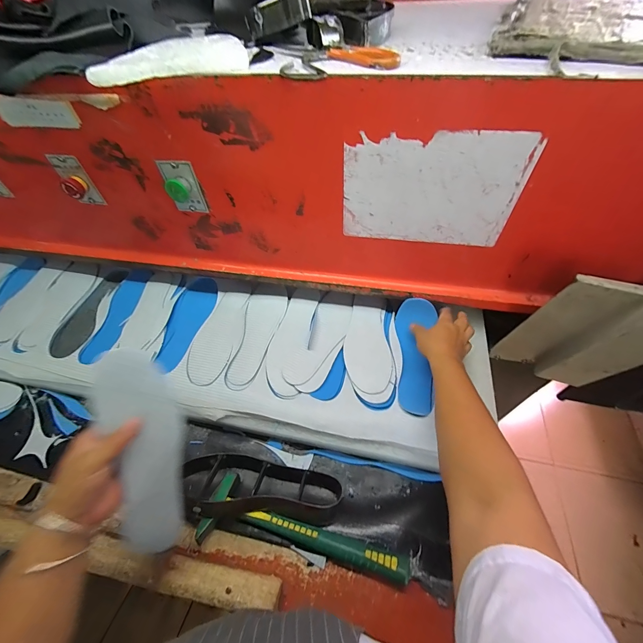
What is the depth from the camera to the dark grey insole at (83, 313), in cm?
70.0
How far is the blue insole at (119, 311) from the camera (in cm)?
67.9
